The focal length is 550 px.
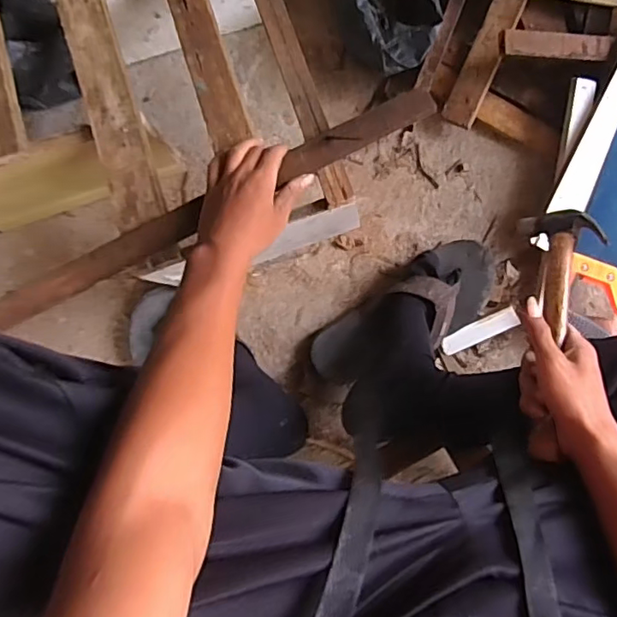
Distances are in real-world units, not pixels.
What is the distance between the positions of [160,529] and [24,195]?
52.5cm

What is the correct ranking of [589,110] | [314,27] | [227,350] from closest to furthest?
[227,350] < [589,110] < [314,27]

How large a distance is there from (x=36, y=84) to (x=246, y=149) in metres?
0.326

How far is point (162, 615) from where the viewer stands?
0.319 m

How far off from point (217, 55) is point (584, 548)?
0.611m

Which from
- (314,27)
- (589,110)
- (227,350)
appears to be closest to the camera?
(227,350)

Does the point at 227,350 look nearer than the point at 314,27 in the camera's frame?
Yes

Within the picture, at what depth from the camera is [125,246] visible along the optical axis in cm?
61.3

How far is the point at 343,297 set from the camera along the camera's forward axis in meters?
0.766

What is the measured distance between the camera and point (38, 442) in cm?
39.1

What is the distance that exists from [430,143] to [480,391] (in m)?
0.351

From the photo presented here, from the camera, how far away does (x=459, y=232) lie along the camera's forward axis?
0.742 meters

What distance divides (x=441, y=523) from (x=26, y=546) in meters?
0.274

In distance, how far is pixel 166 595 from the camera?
326 mm

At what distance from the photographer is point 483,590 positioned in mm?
411

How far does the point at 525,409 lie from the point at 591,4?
548 millimetres

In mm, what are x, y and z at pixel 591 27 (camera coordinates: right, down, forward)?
(392, -388, 657)

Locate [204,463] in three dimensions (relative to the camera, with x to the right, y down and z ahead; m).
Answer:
(-0.062, 0.093, 0.398)

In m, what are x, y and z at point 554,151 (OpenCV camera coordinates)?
(0.347, -0.221, 0.705)

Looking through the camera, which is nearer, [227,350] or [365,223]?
[227,350]

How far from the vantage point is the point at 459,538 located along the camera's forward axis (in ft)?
1.455

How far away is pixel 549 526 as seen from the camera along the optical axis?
0.473 m
